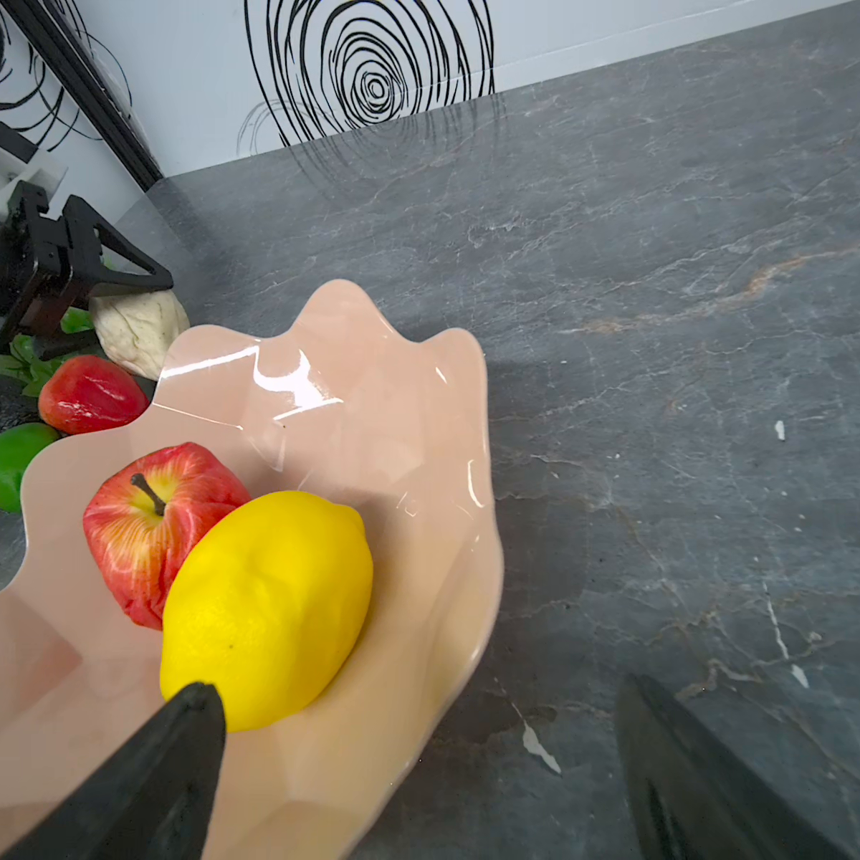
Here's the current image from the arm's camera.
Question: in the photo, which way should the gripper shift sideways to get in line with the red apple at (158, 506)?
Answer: left

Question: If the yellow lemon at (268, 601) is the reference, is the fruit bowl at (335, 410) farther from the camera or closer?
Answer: farther

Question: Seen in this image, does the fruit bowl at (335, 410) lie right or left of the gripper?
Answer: left

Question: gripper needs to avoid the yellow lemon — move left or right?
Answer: right

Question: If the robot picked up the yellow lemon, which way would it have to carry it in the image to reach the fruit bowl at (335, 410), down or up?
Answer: up

